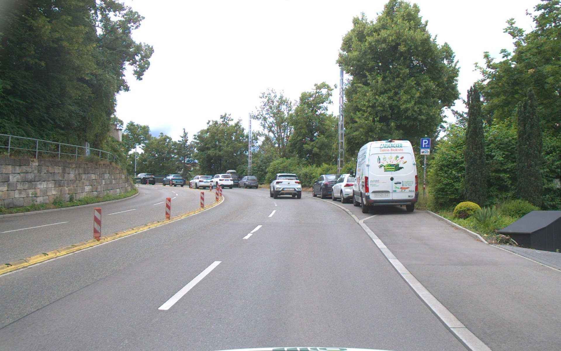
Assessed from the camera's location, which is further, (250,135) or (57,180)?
(250,135)

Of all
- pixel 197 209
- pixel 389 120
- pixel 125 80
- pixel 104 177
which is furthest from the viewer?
pixel 389 120

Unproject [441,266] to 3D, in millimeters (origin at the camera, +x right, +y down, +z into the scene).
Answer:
(2604, 1494, 7868)

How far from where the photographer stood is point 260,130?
71901 millimetres

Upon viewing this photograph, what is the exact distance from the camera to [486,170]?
1488 centimetres

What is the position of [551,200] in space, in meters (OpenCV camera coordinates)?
(8.87, 0.89, 15.72)

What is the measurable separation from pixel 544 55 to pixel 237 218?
1358 cm

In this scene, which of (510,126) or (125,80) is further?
(125,80)

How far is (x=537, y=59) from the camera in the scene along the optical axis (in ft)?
55.8

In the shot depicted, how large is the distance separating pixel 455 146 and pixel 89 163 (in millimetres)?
18595

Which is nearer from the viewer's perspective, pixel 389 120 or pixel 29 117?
pixel 29 117

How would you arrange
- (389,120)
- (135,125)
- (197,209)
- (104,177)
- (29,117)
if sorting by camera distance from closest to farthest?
(197,209), (29,117), (104,177), (389,120), (135,125)

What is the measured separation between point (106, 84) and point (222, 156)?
39.4m

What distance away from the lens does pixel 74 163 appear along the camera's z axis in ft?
76.3

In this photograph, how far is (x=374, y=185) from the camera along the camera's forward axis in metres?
17.2

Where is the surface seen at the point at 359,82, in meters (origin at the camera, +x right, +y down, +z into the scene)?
(5.54, -6.43, 35.18)

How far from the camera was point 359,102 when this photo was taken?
3388 cm

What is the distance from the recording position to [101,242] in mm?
10201

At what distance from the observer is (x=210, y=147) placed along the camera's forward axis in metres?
66.5

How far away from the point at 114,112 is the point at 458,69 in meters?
24.9

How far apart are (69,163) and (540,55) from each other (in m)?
21.4

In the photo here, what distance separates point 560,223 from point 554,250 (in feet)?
4.67

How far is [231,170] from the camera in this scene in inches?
2423
